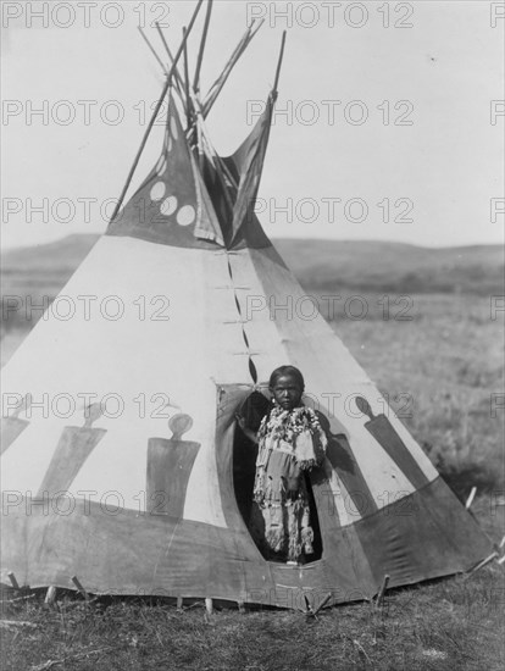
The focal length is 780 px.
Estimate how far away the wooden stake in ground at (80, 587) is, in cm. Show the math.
Opposite edges: (71, 577), (88, 600)
True size ≈ 18.9 cm
Apparent size = √((88 - 71)² + (600 - 577)²) = 29 px
Depth = focal length × true size / apparent size = 780 × 18.9 / 29 = 508.3 cm
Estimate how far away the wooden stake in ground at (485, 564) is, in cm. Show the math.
Opposite edges: (469, 576), (498, 553)
True size ≈ 29.0 cm
Apparent size = √((498 - 469)² + (576 - 553)²) = 37 px
Depth = focal length × true size / apparent size = 780 × 29.0 / 37 = 611.4 cm
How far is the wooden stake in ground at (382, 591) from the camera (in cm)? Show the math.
Opposite edges: (389, 575), (375, 605)
True size ≈ 22.8 cm
Apparent size = √((389 - 375)² + (605 - 575)²) = 33 px
Depth = focal length × true size / apparent size = 780 × 22.8 / 33 = 538.9 cm
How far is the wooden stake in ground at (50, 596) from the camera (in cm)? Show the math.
Opposite edges: (53, 585), (47, 606)
True size ≈ 14.0 cm
Apparent size = √((53 - 47)² + (606 - 585)²) = 22 px
Depth = focal length × true size / apparent size = 780 × 14.0 / 22 = 496.4 cm
